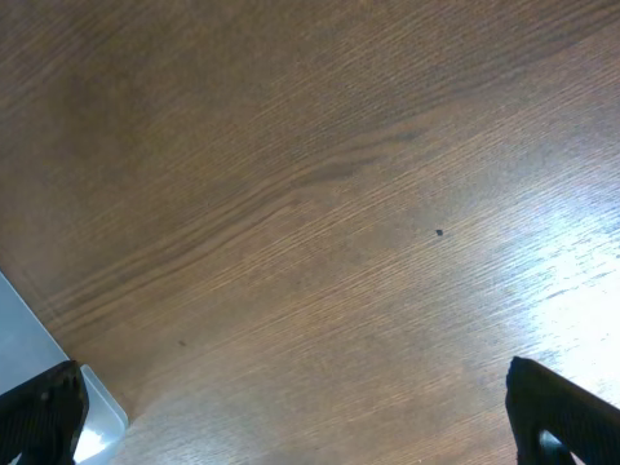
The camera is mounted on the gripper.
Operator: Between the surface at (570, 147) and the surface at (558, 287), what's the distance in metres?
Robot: 0.100 m
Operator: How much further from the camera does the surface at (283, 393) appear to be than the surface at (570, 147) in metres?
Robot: 0.057 m
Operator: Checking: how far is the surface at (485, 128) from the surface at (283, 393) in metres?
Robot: 0.255 m
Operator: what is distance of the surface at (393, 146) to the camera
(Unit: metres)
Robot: 0.298 m
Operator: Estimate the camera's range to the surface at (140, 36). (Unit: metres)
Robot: 0.291 m
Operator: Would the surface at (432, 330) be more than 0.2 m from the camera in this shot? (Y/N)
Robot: Y
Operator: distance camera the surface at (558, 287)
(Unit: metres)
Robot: 0.313 m
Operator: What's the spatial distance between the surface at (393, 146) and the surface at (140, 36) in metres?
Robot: 0.196 m
